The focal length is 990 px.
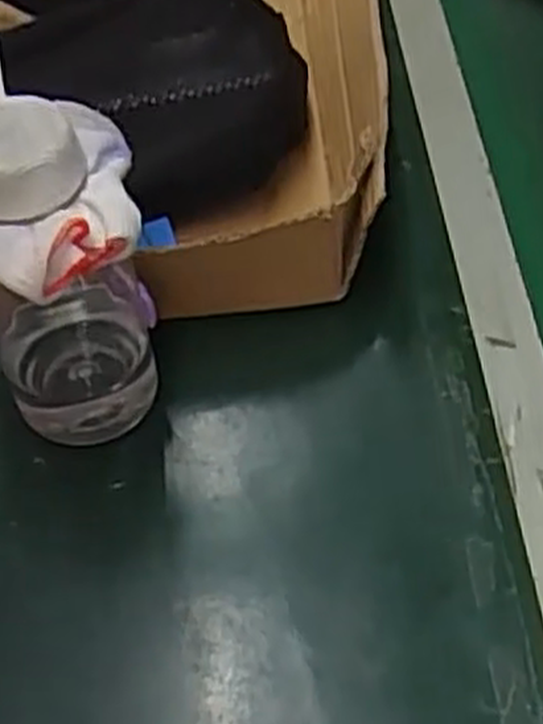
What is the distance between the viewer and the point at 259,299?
46.8 cm

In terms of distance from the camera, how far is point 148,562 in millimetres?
397

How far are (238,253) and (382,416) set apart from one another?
3.74 inches

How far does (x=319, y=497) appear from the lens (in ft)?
1.354

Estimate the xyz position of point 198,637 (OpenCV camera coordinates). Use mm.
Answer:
(-28, 106, 374)

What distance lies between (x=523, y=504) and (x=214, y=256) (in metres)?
0.167

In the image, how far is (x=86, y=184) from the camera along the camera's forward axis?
0.352 m

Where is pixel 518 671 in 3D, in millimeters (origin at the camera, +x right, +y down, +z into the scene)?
(90, 114, 361)

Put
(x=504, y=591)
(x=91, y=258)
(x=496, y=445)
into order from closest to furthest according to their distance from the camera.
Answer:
(x=91, y=258) < (x=504, y=591) < (x=496, y=445)

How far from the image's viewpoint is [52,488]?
1.373ft

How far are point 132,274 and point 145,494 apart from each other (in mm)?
97

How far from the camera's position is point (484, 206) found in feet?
1.785

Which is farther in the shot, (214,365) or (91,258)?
(214,365)

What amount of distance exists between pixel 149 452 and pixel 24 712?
0.124 m

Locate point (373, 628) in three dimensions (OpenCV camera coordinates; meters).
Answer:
(0.039, 0.101, 0.373)

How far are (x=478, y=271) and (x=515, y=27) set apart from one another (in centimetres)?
24.7

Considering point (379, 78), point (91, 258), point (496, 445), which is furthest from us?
point (379, 78)

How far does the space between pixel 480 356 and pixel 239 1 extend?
234 millimetres

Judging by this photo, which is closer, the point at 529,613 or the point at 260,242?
the point at 529,613

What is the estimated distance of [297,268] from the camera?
45.6cm

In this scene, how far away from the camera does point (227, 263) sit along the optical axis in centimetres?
44.3

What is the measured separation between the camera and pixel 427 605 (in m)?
0.381

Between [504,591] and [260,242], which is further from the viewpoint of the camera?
[260,242]
